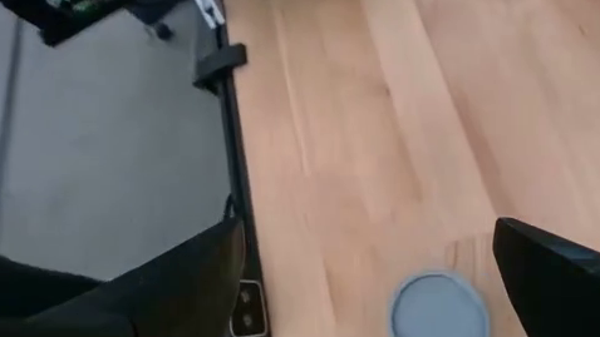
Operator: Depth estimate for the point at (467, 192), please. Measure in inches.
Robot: 11.7 in
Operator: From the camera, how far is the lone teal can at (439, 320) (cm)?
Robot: 25.5 cm
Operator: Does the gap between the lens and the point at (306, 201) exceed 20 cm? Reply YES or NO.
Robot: YES
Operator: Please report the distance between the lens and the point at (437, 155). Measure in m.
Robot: 0.315 m
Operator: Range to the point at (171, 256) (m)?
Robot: 0.083 m
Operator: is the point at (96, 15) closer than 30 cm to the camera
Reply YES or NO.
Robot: NO
